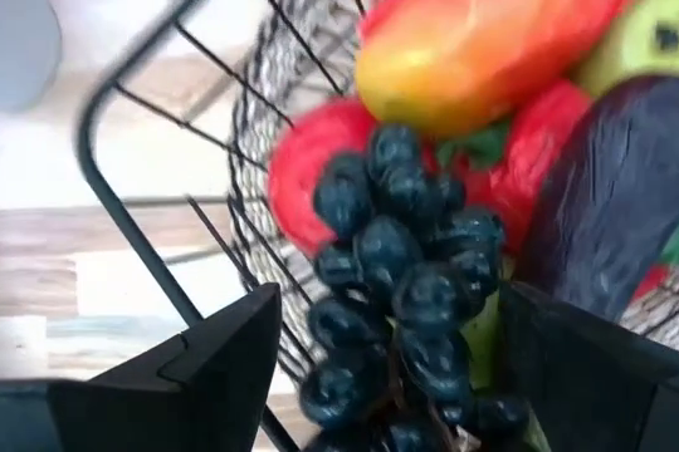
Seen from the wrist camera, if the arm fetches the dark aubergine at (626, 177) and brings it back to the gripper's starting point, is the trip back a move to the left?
yes
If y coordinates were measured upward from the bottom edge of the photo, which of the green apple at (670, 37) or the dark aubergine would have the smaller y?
the dark aubergine
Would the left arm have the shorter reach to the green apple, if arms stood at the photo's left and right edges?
no
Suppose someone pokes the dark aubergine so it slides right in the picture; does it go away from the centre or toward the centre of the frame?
away from the centre
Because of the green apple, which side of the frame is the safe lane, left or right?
left
